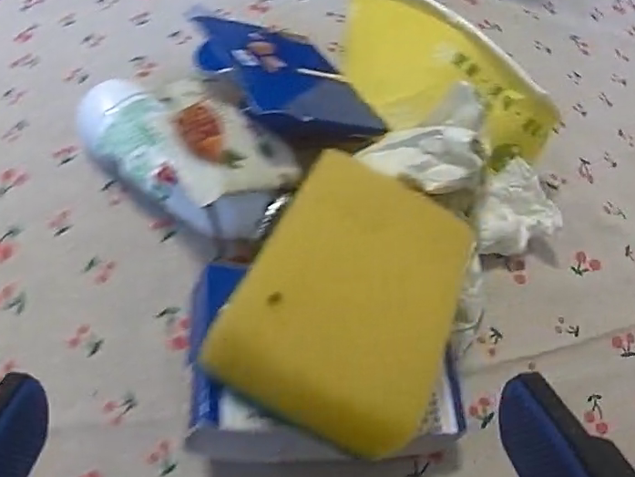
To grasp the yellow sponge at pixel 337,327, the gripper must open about 5.8cm.
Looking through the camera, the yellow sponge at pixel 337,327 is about 14.1cm away.
